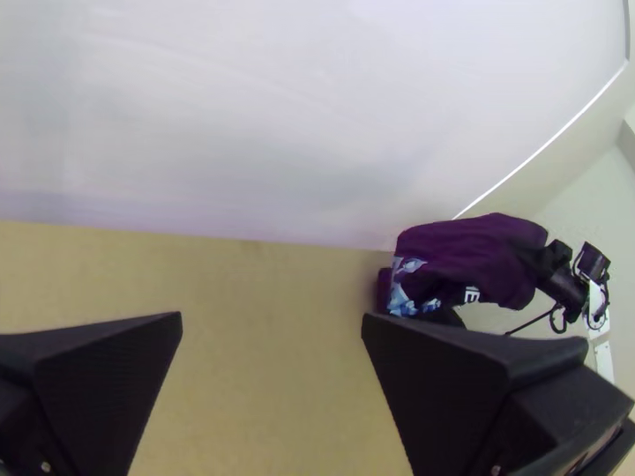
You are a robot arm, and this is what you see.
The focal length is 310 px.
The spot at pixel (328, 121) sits 520 millimeters from the camera.
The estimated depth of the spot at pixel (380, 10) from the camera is 349 millimeters.
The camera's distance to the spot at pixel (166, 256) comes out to 420 millimeters.
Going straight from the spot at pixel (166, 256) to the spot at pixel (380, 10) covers 495 millimeters.
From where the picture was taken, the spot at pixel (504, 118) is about 675 millimeters away.
